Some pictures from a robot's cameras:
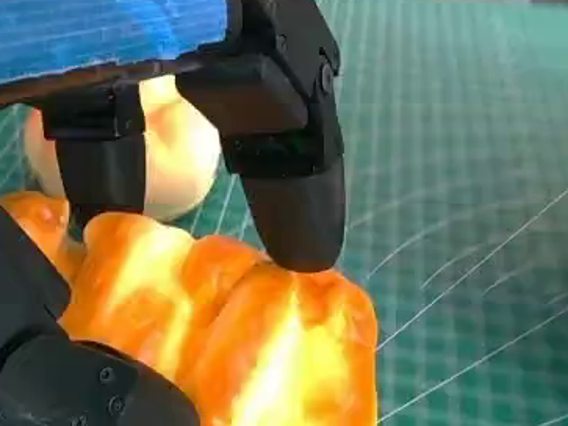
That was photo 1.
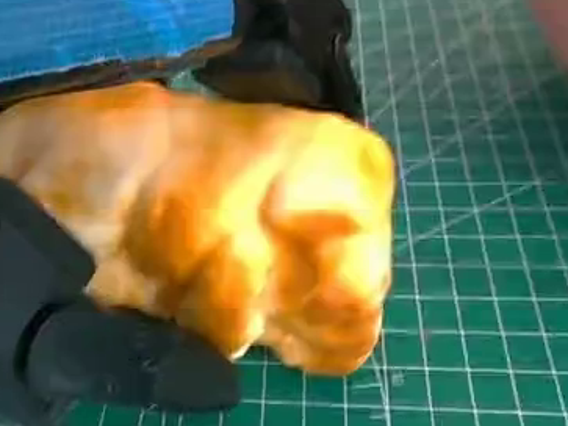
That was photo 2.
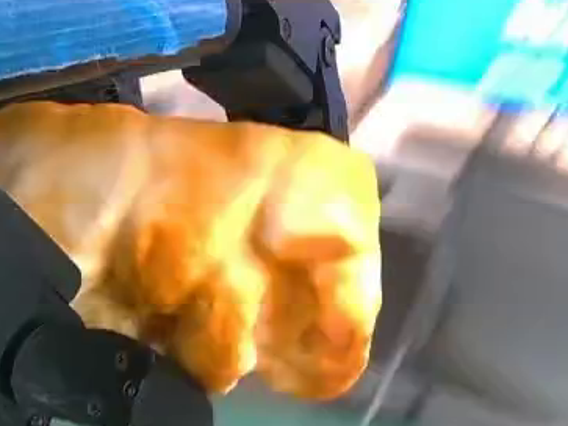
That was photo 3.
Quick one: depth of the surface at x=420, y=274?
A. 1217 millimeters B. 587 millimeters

A

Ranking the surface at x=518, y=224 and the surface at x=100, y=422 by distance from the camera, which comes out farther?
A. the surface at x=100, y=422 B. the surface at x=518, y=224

B

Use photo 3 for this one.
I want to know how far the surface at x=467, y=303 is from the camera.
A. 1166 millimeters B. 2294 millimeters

A

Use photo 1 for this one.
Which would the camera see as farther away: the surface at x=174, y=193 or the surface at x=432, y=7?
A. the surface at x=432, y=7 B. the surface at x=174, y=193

A

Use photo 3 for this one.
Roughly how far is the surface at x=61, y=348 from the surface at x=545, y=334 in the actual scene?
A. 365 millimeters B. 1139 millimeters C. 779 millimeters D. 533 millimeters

B

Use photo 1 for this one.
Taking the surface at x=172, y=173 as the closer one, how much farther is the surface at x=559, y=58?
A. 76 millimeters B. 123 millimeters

B

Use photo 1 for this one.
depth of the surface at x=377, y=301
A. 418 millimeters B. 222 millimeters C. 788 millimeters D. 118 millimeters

B

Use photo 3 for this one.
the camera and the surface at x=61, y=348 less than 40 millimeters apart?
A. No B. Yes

A

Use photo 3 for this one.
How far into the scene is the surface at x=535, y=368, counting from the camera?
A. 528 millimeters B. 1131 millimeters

B

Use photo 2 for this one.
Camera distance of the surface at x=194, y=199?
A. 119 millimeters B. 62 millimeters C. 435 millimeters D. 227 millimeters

A

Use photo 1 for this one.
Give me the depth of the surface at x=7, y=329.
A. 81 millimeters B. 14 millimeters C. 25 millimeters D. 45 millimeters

A

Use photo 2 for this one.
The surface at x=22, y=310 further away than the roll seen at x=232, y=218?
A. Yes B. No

B

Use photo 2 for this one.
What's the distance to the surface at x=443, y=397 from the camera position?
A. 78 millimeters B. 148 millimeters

B

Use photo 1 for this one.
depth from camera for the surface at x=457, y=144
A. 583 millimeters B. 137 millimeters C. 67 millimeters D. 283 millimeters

D

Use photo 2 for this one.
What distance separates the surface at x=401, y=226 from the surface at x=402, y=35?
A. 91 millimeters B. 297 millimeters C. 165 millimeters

A

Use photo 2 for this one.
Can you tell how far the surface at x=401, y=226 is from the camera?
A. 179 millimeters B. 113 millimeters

A

